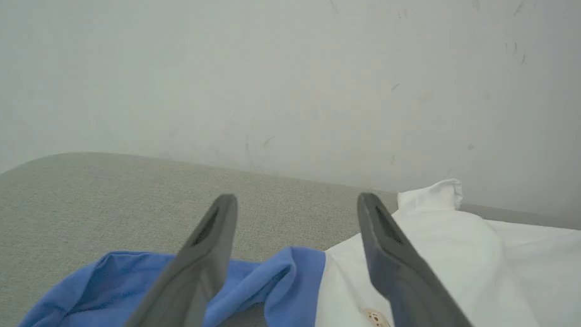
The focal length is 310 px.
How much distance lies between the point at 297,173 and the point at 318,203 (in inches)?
8.96

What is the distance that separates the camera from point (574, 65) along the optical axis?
1.438 feet

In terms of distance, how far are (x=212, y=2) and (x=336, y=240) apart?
0.402m

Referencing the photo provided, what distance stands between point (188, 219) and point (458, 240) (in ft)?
0.847

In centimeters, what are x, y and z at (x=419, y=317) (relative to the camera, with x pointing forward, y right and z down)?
(6.2, 2.6, 3.2)

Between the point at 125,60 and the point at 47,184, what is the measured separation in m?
0.262

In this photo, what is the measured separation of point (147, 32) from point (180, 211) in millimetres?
343

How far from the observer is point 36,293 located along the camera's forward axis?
0.750ft

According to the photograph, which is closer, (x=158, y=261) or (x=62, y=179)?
(x=158, y=261)

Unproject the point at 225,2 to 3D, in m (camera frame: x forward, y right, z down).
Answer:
(0.473, -0.100, -0.246)

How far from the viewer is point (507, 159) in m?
0.524

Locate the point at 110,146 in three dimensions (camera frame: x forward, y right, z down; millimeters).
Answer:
(628, -357, -33)

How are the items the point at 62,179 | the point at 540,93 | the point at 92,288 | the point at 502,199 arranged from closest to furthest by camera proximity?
the point at 92,288, the point at 62,179, the point at 540,93, the point at 502,199

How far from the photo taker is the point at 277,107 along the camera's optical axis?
541 mm

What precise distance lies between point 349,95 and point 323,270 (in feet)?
1.175

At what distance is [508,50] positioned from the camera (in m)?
0.443

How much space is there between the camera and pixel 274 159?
59.1 cm

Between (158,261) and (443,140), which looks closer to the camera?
(158,261)

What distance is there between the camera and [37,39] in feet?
1.788

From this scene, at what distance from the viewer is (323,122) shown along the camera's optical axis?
0.542m

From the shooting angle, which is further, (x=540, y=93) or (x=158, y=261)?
(x=540, y=93)

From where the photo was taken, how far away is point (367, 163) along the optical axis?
0.566m

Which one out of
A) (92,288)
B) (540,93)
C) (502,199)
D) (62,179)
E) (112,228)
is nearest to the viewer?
(92,288)
